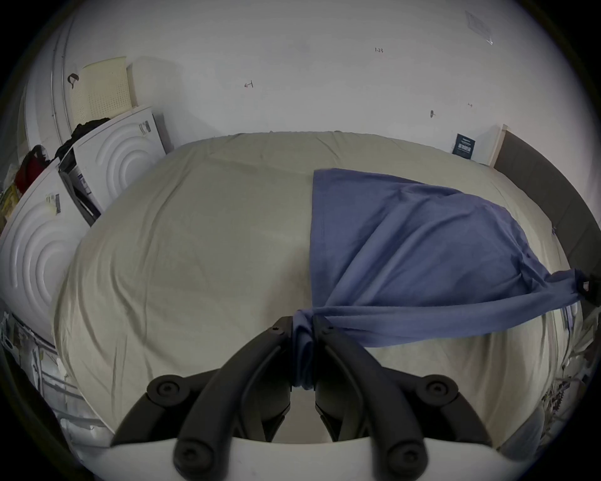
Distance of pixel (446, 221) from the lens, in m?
I'd say 0.232 m.
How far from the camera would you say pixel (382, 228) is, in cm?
Roughly 23.7 cm from the viewpoint.
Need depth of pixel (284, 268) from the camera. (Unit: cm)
Depth: 23.2 cm.
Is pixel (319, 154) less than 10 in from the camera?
No.
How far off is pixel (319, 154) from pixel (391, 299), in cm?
That's roughly 45.4 cm.
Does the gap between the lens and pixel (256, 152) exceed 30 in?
No.
